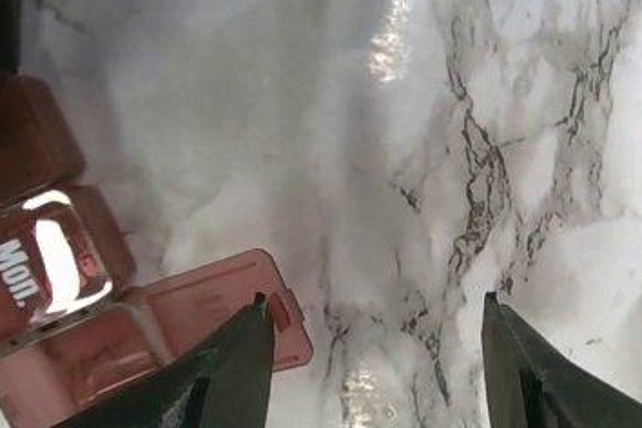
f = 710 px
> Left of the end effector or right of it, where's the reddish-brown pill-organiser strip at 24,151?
Pretty sure it's left.
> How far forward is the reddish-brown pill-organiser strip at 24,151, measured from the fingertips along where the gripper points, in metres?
About 0.034 m along the axis.
